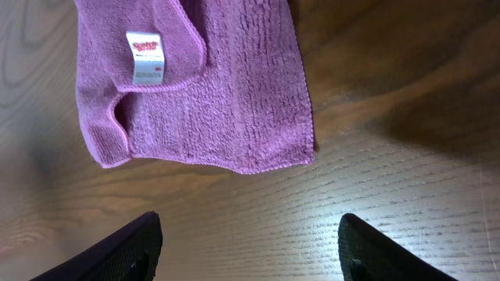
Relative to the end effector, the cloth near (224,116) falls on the left.
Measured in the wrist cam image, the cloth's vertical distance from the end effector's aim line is 1.5 cm up.
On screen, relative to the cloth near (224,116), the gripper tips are lower.
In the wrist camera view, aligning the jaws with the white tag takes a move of 6.7 cm to the left and 6.0 cm up.
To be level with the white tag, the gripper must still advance 10.2 cm.
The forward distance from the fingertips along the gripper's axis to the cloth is 8.7 cm.
